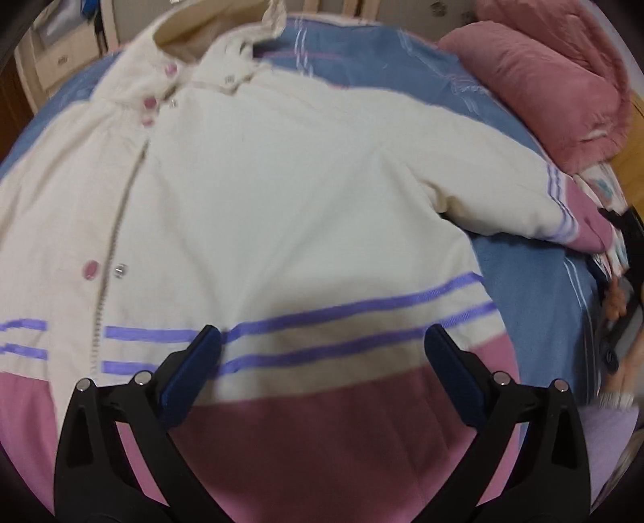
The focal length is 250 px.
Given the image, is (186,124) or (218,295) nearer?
(218,295)

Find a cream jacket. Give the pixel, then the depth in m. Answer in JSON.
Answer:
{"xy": [282, 194], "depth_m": 0.148}

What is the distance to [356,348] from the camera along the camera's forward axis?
115 millimetres

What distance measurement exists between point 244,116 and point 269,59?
219 millimetres

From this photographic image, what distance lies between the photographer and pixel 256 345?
10.9cm

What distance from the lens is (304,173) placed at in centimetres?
15.7

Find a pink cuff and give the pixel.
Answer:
[583, 225]

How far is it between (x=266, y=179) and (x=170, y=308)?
3.85 inches

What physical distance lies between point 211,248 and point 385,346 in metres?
0.106

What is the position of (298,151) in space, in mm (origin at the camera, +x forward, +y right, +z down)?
(166, -17, -77)

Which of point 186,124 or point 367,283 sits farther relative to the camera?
point 186,124

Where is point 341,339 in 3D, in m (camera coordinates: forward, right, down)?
(0.116, 0.010, 0.039)

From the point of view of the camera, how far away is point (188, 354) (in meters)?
0.083

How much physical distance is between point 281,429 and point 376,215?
129mm

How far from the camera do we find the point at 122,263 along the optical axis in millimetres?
115

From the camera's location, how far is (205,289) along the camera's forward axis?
0.118 metres

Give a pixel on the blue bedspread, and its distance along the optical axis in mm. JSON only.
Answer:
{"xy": [534, 289], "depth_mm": 161}

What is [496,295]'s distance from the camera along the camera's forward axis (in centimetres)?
15.1

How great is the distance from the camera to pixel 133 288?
110 millimetres
